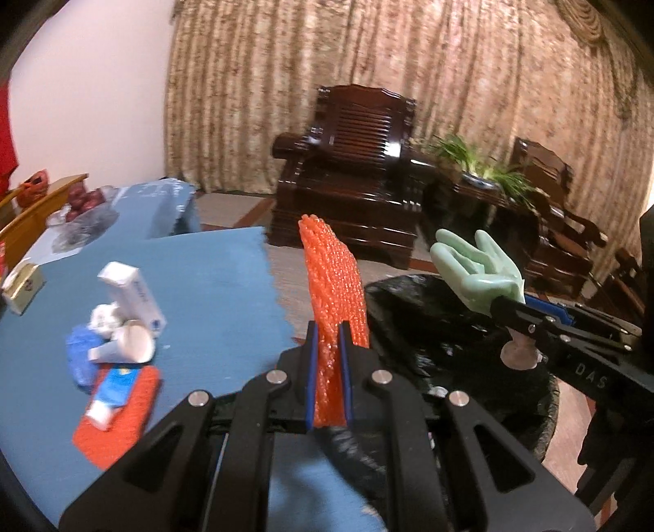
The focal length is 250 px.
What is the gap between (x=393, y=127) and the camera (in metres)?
1.54

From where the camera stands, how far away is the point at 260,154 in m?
1.99

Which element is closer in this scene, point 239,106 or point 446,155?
point 446,155

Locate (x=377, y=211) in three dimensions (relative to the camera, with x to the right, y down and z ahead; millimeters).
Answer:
(252, -293, 1258)

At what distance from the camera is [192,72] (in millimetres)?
1534

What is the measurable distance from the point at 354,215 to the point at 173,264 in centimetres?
102.2

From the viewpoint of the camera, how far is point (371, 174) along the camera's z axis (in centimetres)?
167.5

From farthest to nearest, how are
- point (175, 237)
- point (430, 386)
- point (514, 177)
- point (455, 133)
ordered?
1. point (455, 133)
2. point (514, 177)
3. point (175, 237)
4. point (430, 386)

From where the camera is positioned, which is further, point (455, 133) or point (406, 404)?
point (455, 133)

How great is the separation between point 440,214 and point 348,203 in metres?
0.66

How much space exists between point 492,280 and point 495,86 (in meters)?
2.22

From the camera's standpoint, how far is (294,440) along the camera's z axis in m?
0.20

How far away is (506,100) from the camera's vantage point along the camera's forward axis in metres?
1.30

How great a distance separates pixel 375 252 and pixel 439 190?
2.348 ft

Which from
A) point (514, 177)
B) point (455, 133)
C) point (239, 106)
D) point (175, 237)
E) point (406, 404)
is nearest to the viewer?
point (406, 404)

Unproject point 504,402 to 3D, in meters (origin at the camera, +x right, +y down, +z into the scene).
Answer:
(0.265, 0.201, 0.271)

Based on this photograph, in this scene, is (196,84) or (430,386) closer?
(430,386)

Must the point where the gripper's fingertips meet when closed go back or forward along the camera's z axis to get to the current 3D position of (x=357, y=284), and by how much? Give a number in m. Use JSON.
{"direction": "forward", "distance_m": 0.021}

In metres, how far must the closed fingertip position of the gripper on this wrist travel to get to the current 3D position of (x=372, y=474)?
0.14

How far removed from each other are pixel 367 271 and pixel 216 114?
1.89 meters

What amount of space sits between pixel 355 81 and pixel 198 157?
1567mm

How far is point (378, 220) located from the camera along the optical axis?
1.28 m

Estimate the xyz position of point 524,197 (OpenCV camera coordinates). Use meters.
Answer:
(1.325, -0.484, 1.266)

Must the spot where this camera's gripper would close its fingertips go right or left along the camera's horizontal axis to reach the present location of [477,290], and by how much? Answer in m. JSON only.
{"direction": "right", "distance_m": 0.097}

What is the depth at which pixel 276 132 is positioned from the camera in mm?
1881

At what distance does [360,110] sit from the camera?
1.53 m

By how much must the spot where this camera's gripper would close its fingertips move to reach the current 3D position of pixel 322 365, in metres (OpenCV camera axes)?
(-0.003, 0.010, -0.019)
